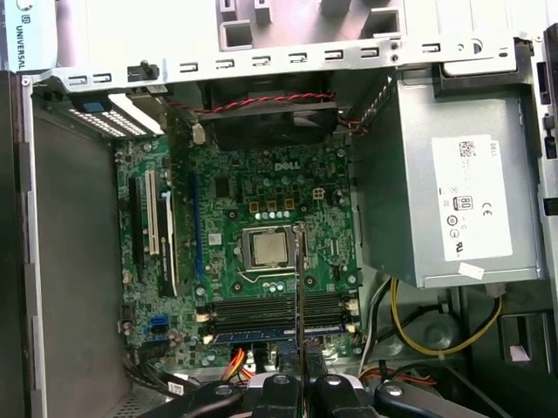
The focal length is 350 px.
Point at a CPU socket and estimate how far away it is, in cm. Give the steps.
Location: (268, 246)
Edge pixels: (267, 226), (269, 270)
Size in the image = sqrt((269 - 267)**2 + (270 - 226)**2) = 44 px
Physical size ~ 4.4 cm
Depth = focal length * physical size / size in the image = 350 * 4.4 / 44 = 35.0 cm
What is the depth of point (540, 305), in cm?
22.8
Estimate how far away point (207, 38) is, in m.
0.383
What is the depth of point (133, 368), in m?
0.319
